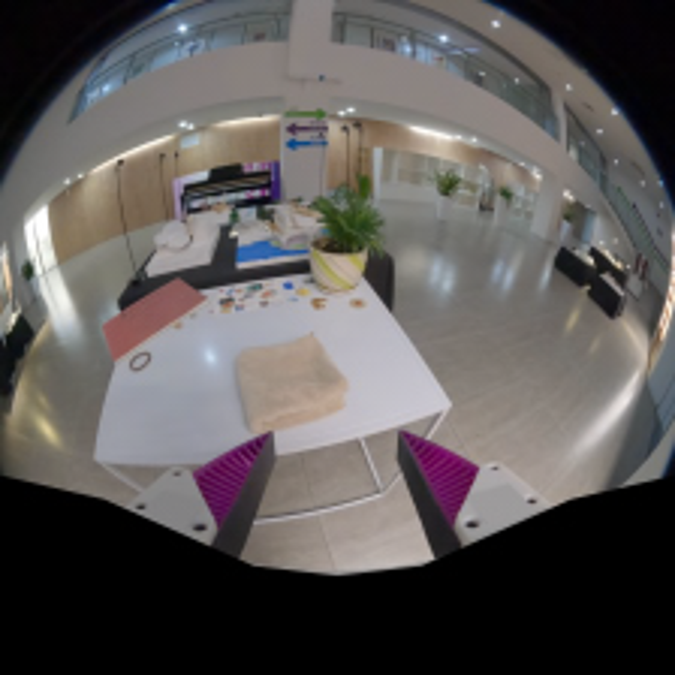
In this photo, would you say the plant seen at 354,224 is down or up from the beige towel seen at 293,384? up
So the gripper opens to 0.3 m. Is the beige towel seen at 293,384 too wide for it? No
